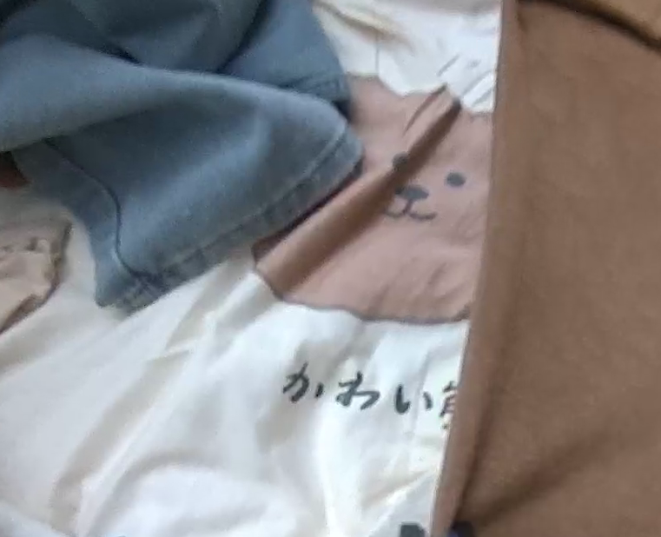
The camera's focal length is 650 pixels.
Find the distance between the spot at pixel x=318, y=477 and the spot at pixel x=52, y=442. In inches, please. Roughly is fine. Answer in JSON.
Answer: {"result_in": 5}
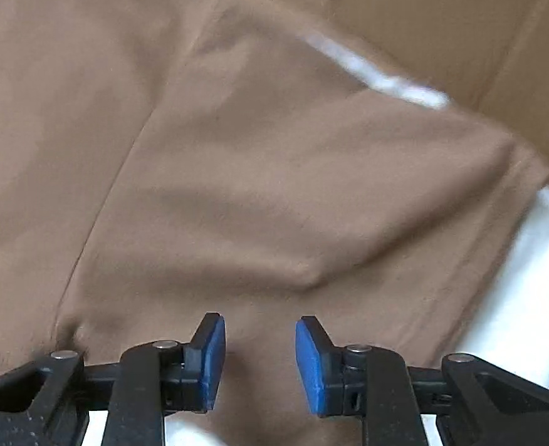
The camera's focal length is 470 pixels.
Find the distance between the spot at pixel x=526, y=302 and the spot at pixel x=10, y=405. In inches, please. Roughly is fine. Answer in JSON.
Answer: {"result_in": 8}
